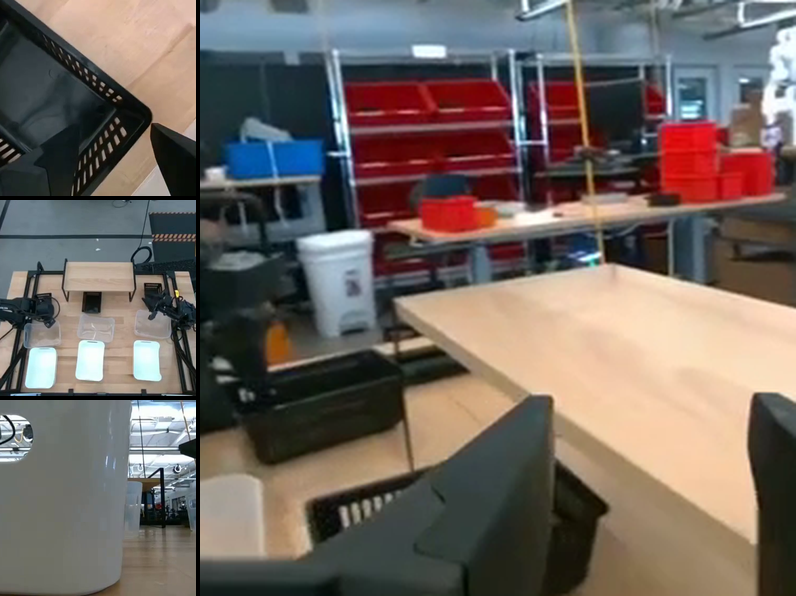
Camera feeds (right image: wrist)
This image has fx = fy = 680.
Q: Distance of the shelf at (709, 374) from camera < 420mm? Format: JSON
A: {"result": true}
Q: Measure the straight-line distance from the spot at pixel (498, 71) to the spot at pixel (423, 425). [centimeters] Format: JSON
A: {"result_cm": 424}
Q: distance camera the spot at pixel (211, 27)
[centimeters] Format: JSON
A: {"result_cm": 458}
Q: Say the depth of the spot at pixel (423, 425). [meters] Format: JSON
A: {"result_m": 0.65}
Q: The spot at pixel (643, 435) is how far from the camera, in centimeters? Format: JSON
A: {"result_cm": 25}
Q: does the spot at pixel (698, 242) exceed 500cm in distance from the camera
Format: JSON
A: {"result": false}
